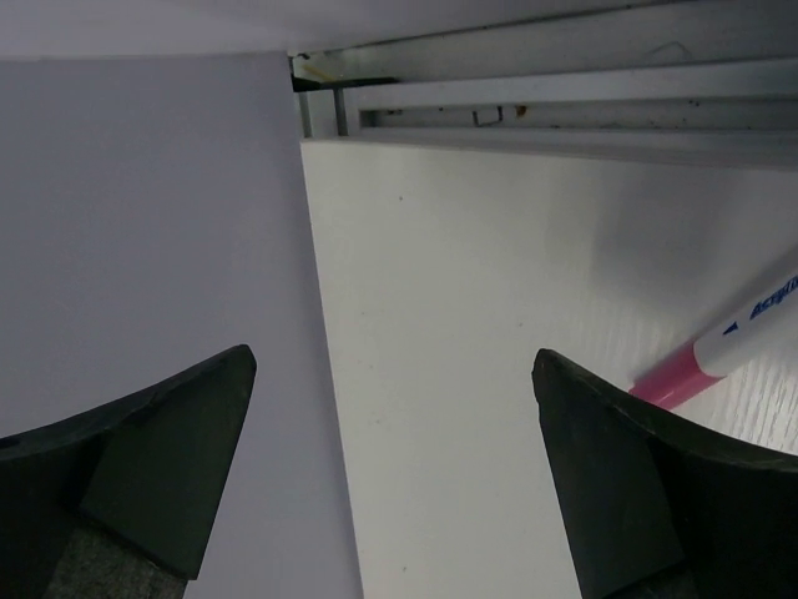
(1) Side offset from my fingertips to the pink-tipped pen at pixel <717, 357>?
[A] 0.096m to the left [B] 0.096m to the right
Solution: B
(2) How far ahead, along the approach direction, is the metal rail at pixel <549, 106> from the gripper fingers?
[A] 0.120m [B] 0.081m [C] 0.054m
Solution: B
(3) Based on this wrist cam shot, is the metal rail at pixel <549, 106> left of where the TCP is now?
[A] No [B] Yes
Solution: A
